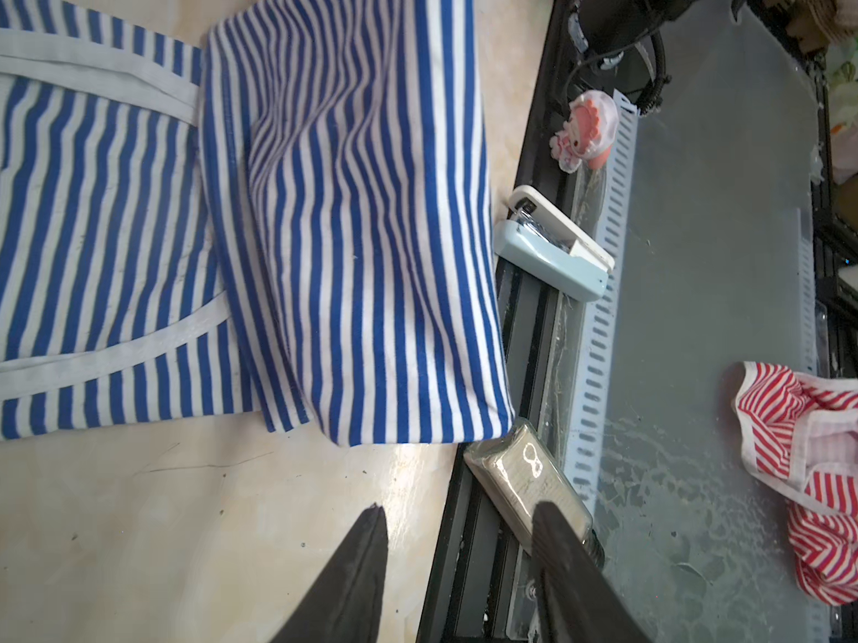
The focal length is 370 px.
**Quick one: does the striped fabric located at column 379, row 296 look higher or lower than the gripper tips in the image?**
higher

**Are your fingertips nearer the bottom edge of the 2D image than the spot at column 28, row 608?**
no

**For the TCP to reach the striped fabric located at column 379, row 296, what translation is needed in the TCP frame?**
3.0 cm left, 2.7 cm up, 8.0 cm forward

